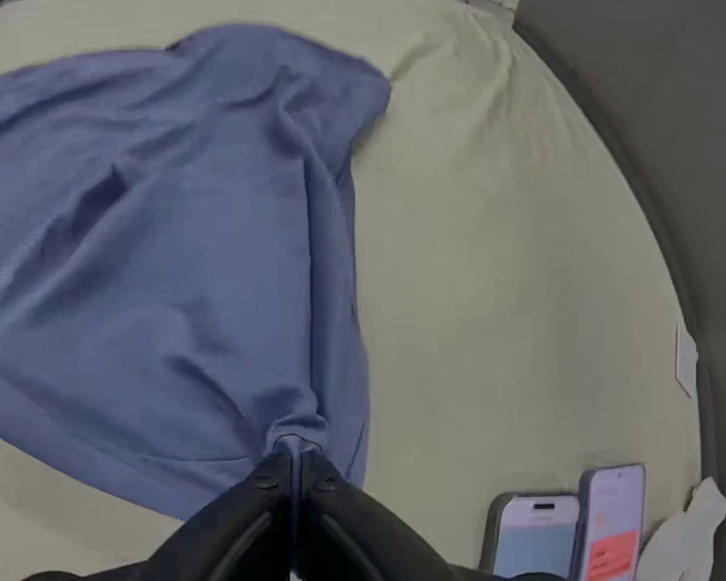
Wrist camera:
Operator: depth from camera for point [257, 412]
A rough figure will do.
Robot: 14 centimetres
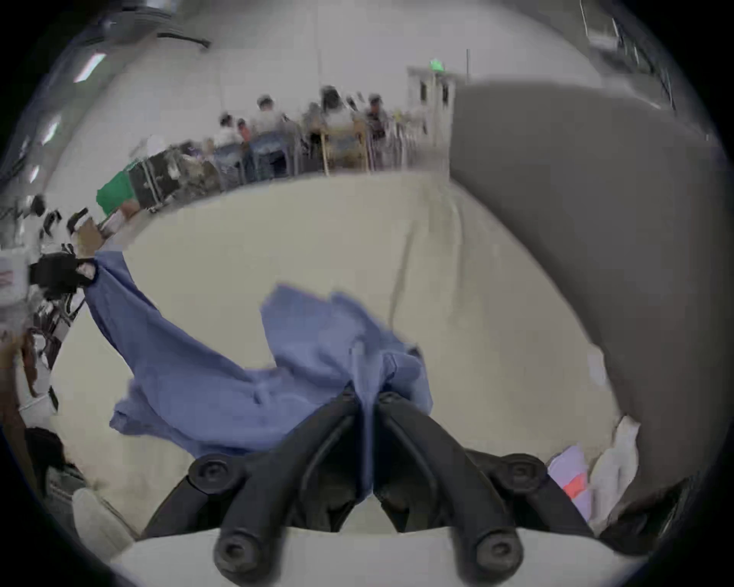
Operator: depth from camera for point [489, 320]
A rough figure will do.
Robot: 40 centimetres
